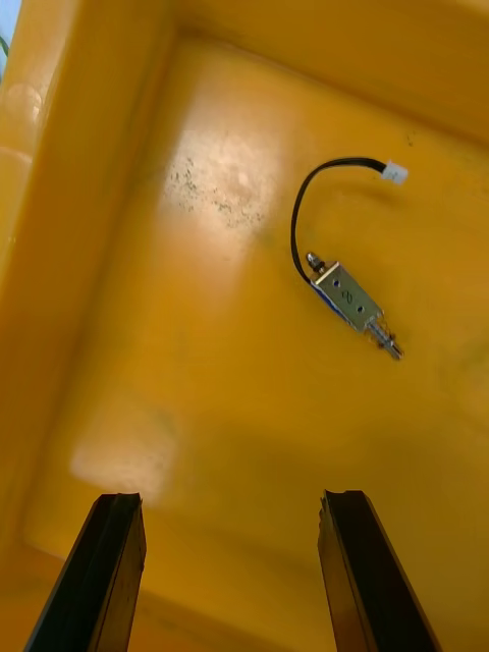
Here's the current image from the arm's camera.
[INFO] the yellow bin at (153, 305) depth: 19.0 centimetres.
[INFO] est. distance pixel (428, 465) to pixel (69, 338): 18.3 centimetres.
[INFO] viewer distance to pixel (213, 410): 19.6 centimetres.
[INFO] depth at pixel (113, 198): 17.8 centimetres.
[INFO] pixel (75, 313) z distance from camera: 18.5 centimetres.
[INFO] Distance (the yellow bin at (153, 305), pixel (213, 410)): 5.9 centimetres.
[INFO] pixel (75, 313) ↔ pixel (467, 308) distance: 17.9 centimetres.
